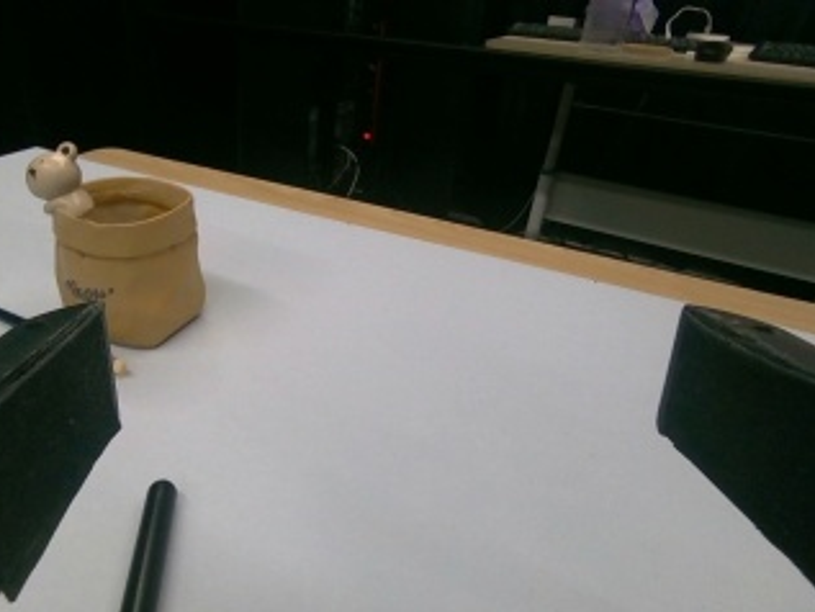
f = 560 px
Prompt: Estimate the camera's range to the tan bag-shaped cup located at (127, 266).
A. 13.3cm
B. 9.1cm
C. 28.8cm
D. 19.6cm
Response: C. 28.8cm

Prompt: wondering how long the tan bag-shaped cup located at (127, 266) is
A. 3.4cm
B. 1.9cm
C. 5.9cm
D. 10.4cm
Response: D. 10.4cm

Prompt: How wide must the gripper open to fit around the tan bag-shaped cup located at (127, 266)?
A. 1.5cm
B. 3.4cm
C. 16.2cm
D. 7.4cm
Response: D. 7.4cm

